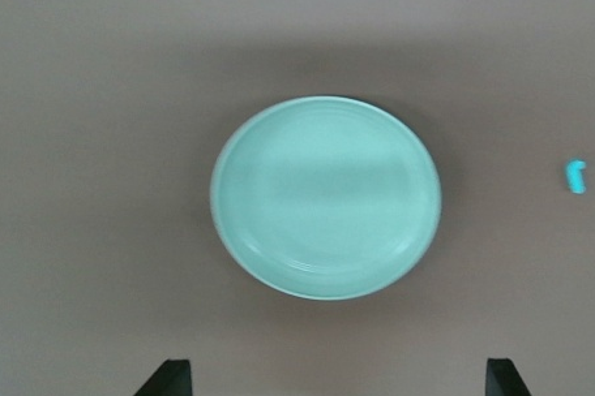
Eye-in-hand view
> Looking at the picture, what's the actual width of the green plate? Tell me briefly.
About 20.0 cm.
